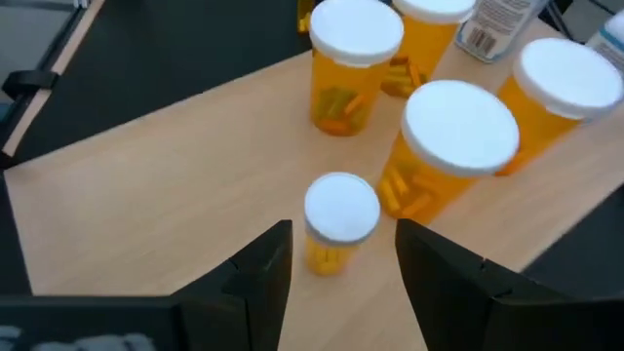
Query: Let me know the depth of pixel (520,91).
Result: ~5.8 in
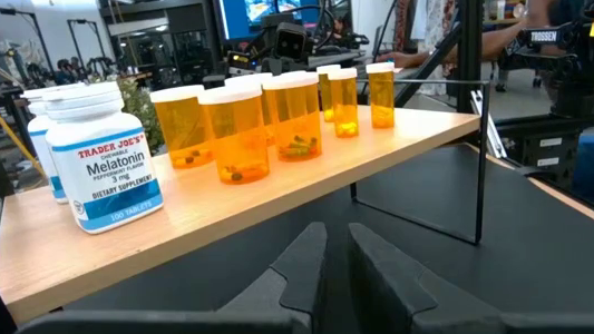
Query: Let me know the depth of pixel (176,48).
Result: ~141.6 in
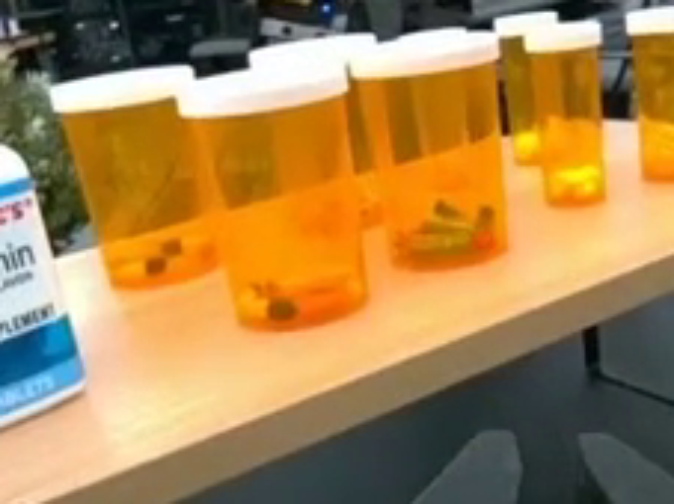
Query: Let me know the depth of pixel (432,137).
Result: ~10.9 in
